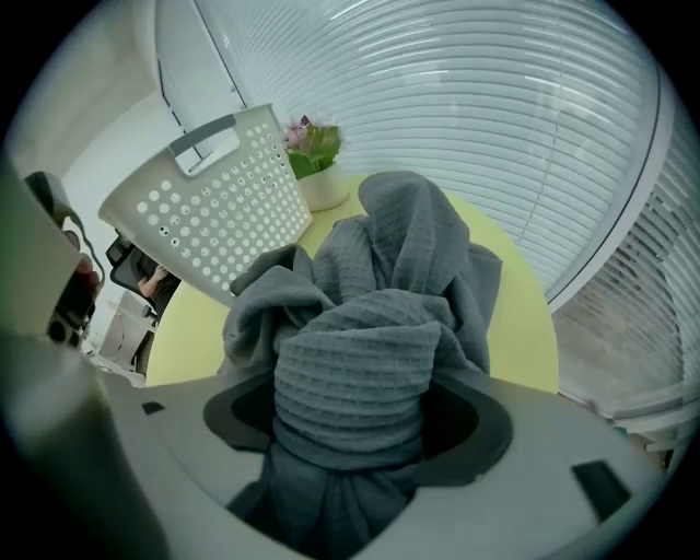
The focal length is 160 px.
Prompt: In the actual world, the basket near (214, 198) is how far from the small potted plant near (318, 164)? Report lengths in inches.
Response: approx 8.3in

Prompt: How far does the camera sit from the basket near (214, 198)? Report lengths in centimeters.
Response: About 14.4cm from the camera.

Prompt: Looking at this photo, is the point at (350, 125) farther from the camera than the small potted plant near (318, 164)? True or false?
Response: True.

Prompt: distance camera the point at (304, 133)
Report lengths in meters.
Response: Its depth is about 0.238m.

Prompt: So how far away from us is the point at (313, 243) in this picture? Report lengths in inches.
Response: Somewhere near 10.9in.

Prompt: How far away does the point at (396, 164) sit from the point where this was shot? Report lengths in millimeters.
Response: The point at (396, 164) sits about 365mm away.

